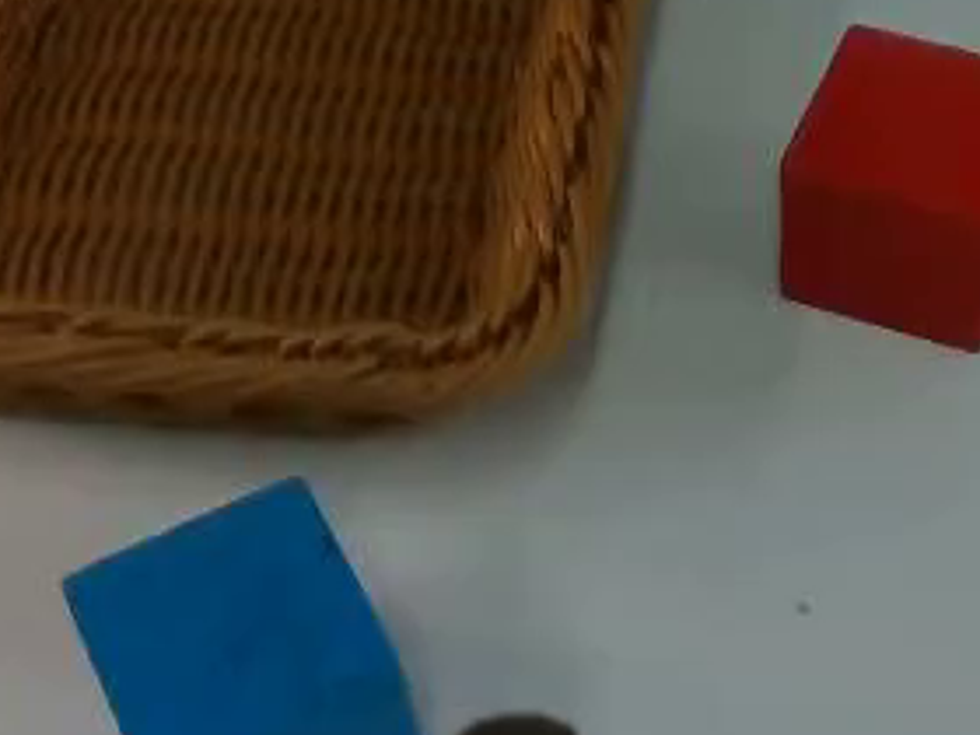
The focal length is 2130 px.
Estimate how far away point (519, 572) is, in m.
0.45
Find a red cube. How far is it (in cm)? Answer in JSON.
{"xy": [915, 180], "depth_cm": 45.7}
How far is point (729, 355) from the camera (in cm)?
48.8
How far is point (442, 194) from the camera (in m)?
0.51
